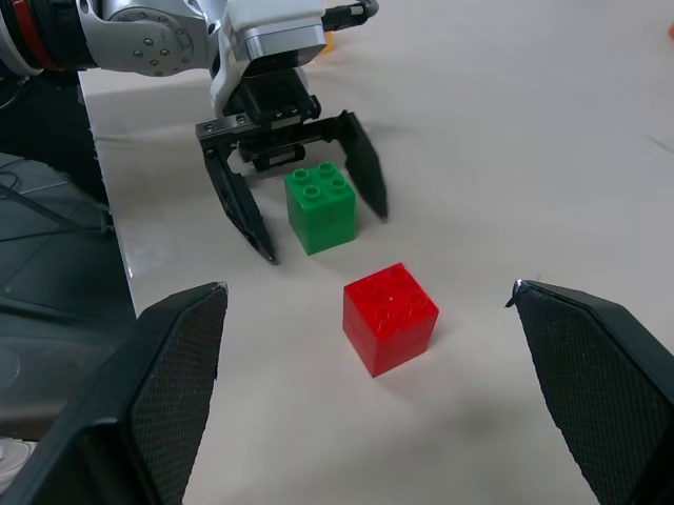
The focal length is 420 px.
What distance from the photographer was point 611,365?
6.7 centimetres

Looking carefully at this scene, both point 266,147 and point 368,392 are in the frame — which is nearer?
point 368,392

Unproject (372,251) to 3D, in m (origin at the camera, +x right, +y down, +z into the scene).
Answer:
(0.023, 0.000, 0.241)

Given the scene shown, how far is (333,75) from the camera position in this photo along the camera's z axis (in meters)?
0.378

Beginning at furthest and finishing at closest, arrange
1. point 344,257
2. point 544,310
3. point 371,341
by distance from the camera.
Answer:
point 344,257 > point 371,341 > point 544,310

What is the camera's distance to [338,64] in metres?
0.393

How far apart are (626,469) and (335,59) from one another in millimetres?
403

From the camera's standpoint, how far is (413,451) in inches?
6.51

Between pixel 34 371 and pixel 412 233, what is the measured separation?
1.207 ft

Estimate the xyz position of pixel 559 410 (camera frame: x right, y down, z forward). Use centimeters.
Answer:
(4.6, 3.2, 8.2)

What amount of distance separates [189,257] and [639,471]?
8.70 inches

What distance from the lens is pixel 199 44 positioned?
25.5cm

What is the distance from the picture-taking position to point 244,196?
0.776ft

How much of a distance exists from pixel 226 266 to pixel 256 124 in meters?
0.083

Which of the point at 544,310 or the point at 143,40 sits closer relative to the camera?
the point at 544,310

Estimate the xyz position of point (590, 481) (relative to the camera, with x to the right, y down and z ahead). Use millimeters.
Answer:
(46, 41, 73)

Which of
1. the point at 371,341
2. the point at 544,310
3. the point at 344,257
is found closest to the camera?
the point at 544,310

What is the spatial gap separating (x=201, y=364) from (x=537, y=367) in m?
0.072

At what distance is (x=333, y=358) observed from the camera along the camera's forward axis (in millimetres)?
197

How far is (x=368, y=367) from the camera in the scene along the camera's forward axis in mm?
190

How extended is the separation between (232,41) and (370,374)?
17.7 centimetres

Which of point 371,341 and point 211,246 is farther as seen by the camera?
point 211,246

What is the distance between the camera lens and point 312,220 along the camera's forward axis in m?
0.223
